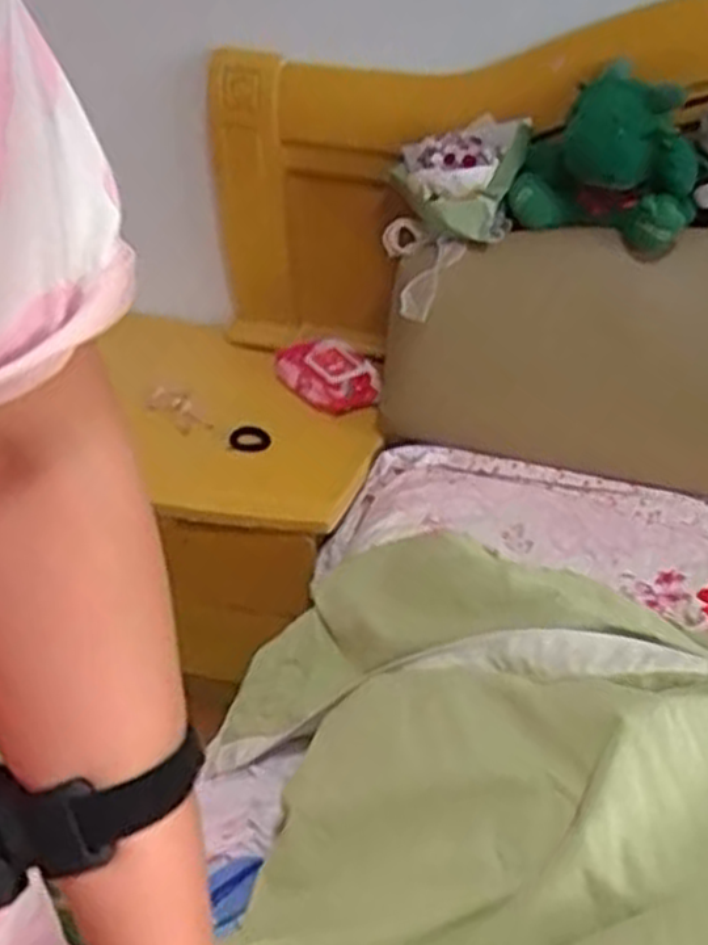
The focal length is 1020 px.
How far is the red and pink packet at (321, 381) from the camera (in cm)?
147.5
